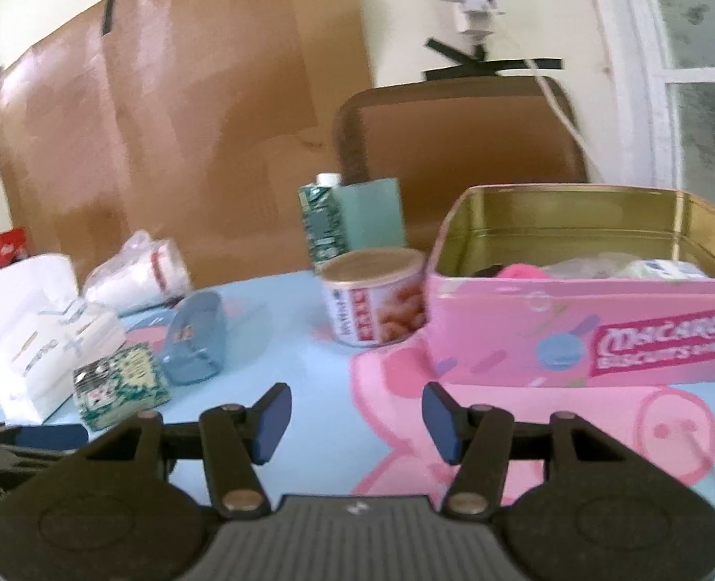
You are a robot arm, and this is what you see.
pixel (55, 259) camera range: 31.2 cm.
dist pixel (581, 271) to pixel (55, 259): 50.0 cm.
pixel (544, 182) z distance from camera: 48.7 cm.
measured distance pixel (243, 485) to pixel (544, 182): 55.1 cm.
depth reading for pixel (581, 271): 26.1 cm.
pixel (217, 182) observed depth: 51.9 cm.
